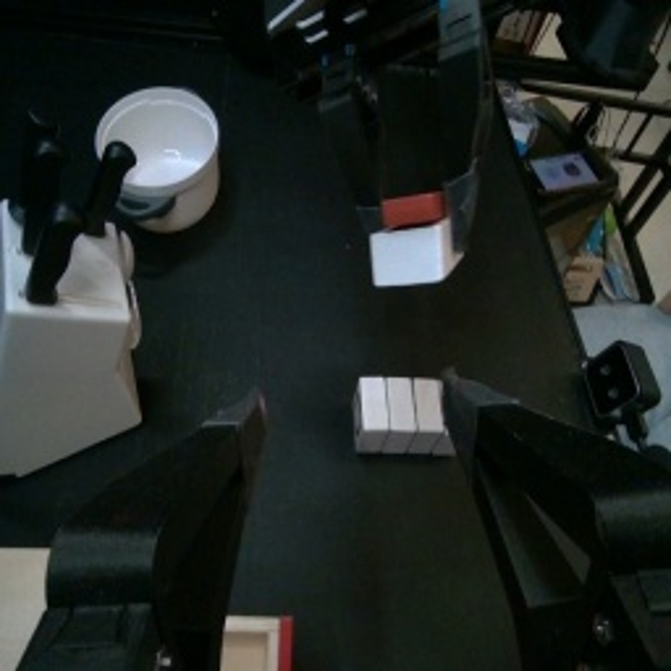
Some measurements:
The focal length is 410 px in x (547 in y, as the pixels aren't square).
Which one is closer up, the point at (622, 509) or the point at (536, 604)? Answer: the point at (622, 509)
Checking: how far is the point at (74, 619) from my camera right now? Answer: approximately 6.8 centimetres
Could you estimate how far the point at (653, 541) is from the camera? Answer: approximately 7.2 centimetres
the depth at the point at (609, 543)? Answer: approximately 7.1 centimetres
